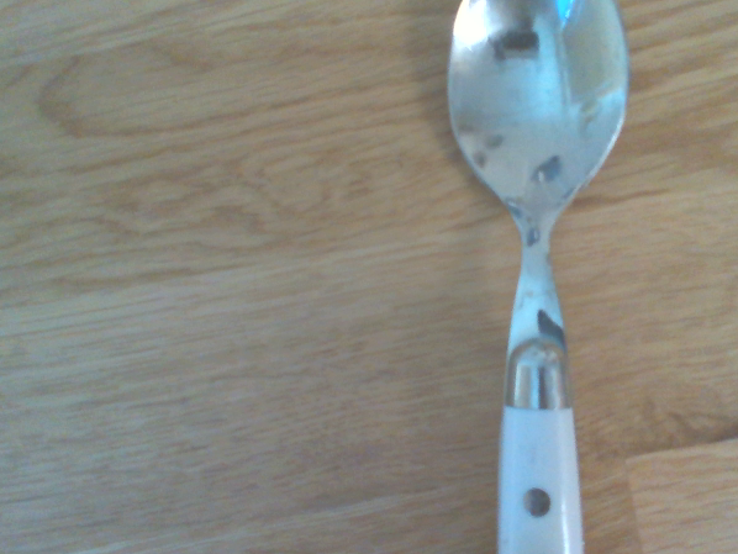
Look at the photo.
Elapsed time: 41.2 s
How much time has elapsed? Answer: The elapsed time is 41.2 seconds.
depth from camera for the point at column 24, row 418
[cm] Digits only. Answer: 15.4
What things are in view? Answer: A spoon with a white handle, on wood
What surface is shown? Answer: A light brown wooden surface
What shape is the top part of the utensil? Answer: It is a rounded oval that narrows toward the handle.
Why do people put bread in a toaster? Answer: They do it to make the bread warm, brown and crisp.
